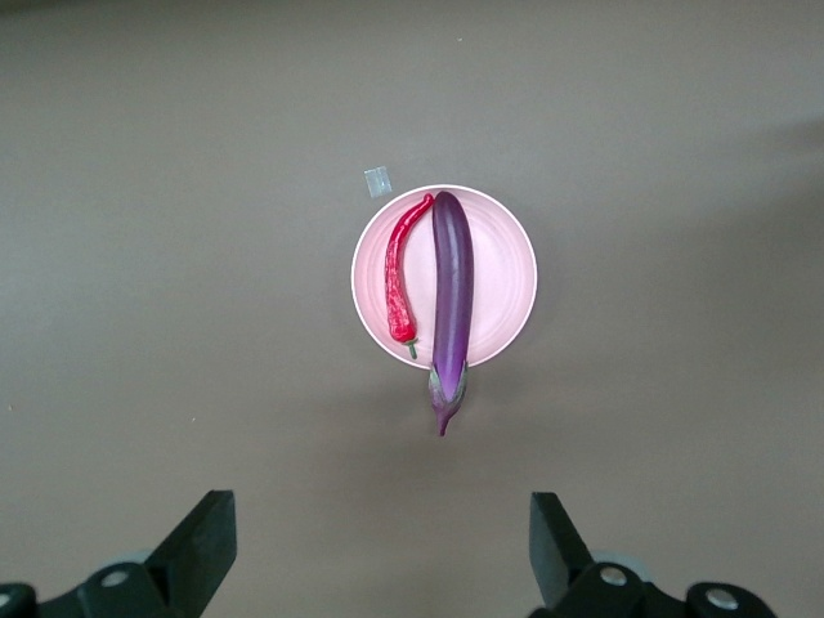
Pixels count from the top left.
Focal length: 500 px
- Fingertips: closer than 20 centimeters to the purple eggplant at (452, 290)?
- Nope.
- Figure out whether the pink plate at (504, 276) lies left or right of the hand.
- Right.
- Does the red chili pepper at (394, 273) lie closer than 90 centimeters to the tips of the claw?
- Yep.
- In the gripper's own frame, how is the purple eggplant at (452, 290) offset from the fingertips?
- Right: 4.7 centimeters / up: 5.6 centimeters / forward: 35.5 centimeters.
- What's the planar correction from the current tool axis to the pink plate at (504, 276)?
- Right: 10.6 centimeters / up: 7.0 centimeters.
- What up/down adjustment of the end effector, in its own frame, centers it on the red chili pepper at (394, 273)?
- Up: 7.3 centimeters.
